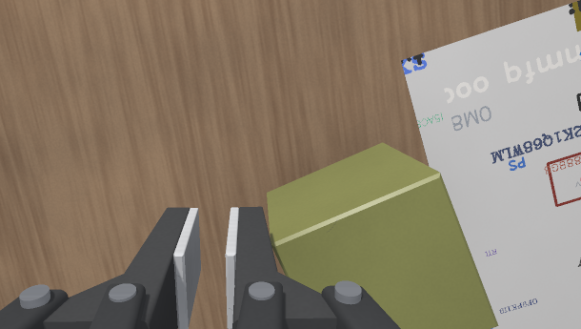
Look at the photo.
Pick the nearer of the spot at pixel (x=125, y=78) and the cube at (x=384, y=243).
the cube at (x=384, y=243)
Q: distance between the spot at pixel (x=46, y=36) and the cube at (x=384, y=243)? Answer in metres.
0.142 m
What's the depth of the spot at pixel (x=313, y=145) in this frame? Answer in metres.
0.156 m
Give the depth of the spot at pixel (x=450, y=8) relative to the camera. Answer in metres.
0.148 m
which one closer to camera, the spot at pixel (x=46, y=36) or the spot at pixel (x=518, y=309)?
the spot at pixel (x=46, y=36)
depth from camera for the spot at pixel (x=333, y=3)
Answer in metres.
0.144 m
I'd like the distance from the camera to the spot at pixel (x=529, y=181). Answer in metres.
0.167 m
